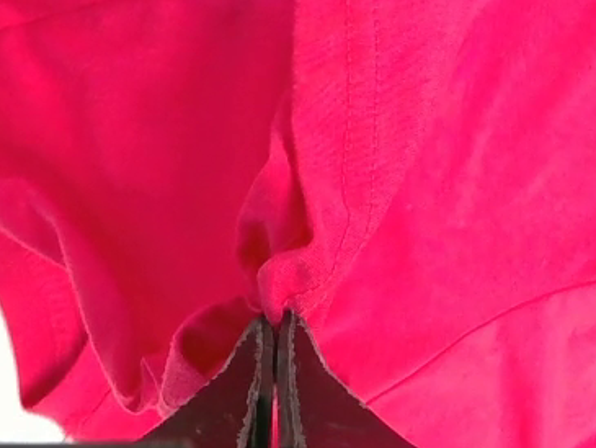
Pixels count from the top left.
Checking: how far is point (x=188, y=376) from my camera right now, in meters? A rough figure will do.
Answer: 0.15
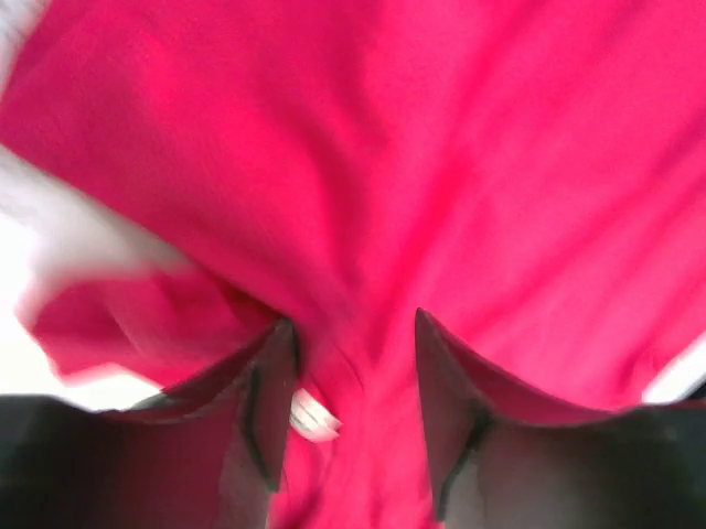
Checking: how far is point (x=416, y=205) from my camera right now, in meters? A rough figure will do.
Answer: 0.20
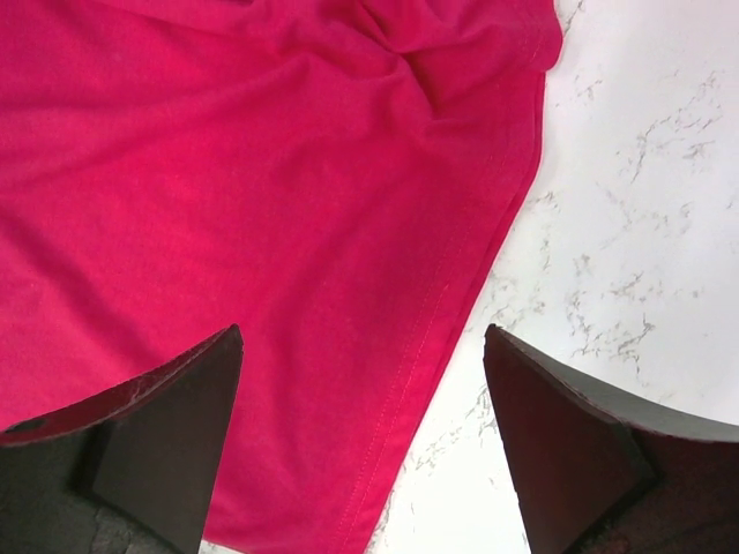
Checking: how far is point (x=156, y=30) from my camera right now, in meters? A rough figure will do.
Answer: 0.21
